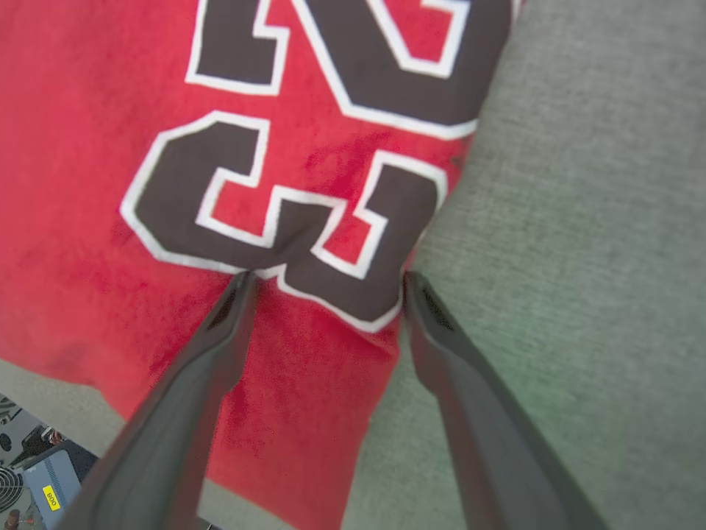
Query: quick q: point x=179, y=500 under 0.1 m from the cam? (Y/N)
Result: Y.
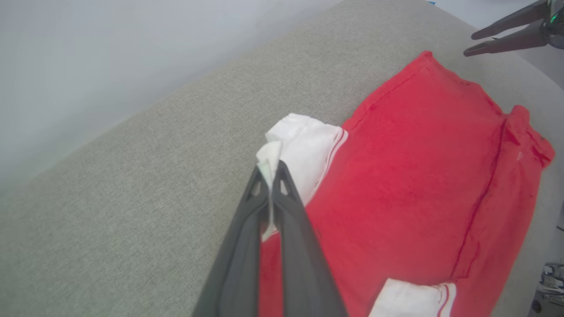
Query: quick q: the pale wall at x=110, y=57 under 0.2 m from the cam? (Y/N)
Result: N.
